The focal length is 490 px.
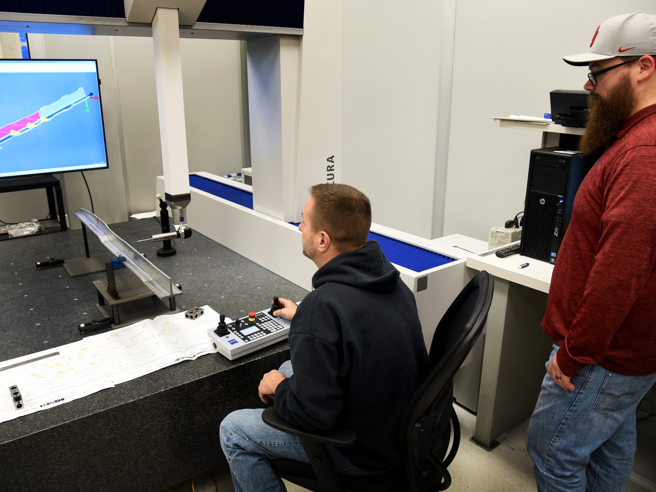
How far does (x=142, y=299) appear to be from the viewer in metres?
1.79

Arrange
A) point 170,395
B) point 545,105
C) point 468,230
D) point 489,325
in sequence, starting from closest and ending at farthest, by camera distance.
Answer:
point 170,395 → point 489,325 → point 545,105 → point 468,230

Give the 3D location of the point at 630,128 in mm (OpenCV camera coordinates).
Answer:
(678, -265, 1098)

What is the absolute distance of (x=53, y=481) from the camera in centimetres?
118

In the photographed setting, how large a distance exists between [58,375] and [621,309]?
140 centimetres

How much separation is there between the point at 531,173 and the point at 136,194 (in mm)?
2218

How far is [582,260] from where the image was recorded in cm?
114

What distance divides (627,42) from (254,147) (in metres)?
1.44

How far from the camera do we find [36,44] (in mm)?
2443

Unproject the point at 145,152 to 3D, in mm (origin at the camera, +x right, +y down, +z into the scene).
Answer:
(-1082, -552, 2879)

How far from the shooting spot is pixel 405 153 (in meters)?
3.40

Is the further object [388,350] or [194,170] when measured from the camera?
[194,170]

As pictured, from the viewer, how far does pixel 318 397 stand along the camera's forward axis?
0.99 m

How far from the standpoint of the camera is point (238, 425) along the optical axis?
1204 mm

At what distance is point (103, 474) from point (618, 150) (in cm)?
147

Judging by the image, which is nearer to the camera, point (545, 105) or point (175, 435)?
point (175, 435)

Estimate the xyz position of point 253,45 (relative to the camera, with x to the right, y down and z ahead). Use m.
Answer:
(-0.30, -0.80, 1.95)

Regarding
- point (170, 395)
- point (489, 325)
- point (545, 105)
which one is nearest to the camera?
point (170, 395)

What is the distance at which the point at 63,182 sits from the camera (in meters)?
2.62

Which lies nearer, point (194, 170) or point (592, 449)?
point (592, 449)

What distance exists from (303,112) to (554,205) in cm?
98

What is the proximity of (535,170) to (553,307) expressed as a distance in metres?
0.65

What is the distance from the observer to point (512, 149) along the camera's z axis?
110 inches
